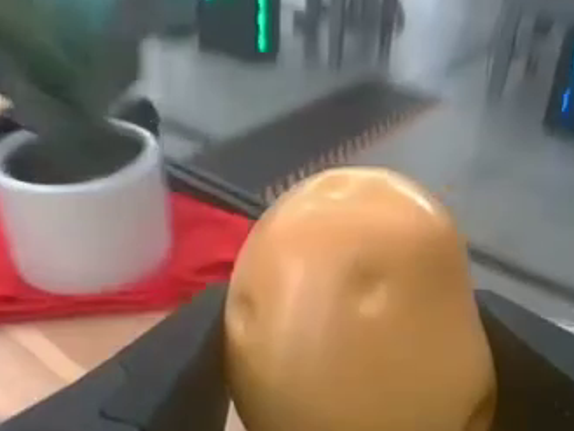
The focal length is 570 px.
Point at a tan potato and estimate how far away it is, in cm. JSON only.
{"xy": [363, 386], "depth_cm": 8.1}
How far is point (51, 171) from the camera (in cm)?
34.2
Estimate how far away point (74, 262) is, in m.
0.334
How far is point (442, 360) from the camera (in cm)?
8.2
